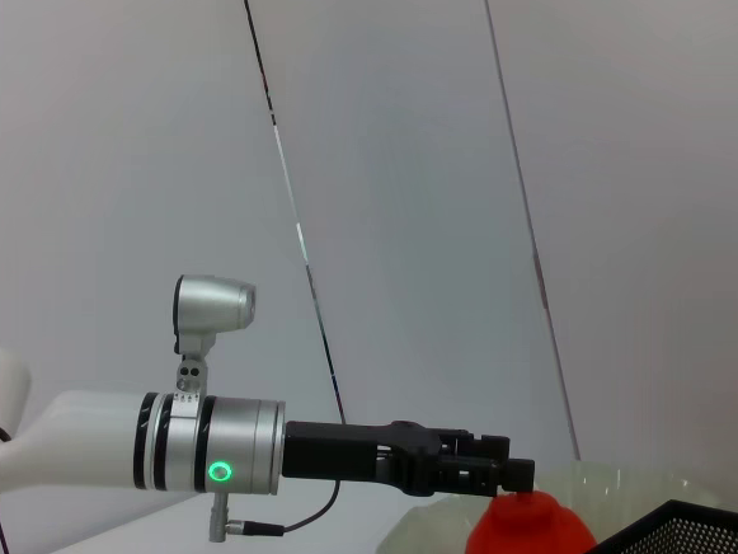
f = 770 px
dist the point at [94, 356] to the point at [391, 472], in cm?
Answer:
about 49.6 cm
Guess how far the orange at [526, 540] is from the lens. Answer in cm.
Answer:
about 47.4 cm
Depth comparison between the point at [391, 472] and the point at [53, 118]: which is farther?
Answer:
the point at [53, 118]
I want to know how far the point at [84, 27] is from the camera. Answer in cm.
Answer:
about 84.9 cm
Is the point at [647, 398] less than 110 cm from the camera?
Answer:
yes
